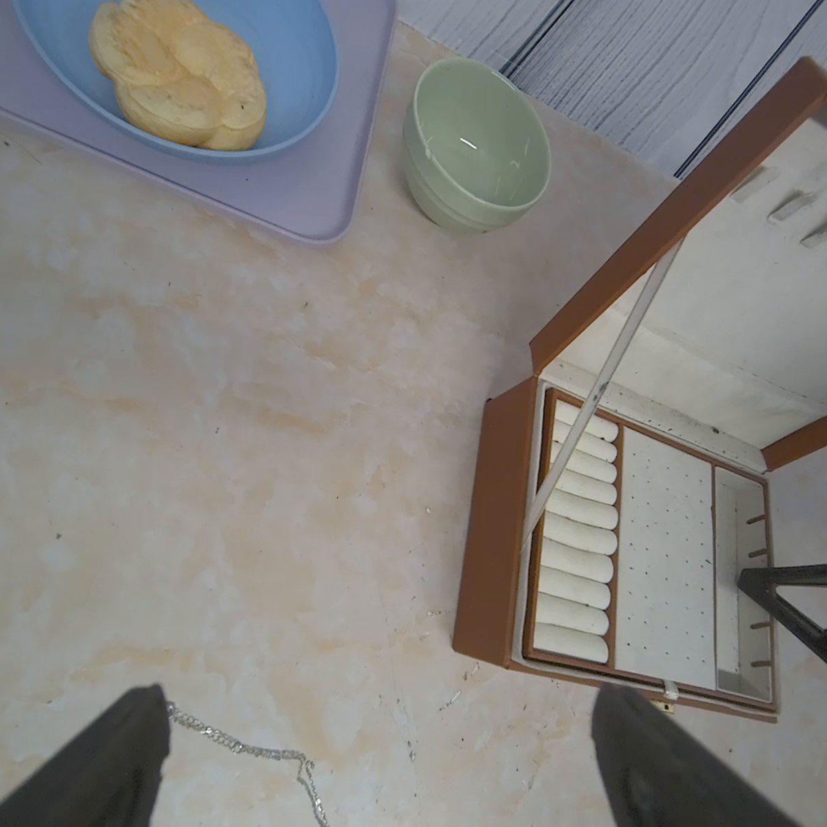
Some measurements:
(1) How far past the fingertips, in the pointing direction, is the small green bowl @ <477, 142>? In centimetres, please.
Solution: approx. 36 centimetres
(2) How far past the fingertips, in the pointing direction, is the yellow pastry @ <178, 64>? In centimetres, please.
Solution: approx. 28 centimetres
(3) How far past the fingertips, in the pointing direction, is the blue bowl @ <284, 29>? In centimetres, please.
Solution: approx. 37 centimetres
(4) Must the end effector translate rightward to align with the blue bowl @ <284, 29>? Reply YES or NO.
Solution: NO
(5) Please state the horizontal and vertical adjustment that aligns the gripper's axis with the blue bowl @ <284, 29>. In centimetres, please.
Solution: 6 centimetres left; 18 centimetres up
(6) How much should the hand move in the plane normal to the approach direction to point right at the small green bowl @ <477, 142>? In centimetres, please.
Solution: 9 centimetres right; 12 centimetres up
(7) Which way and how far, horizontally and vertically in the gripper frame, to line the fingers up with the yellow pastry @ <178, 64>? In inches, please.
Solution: 4 inches left; 6 inches up
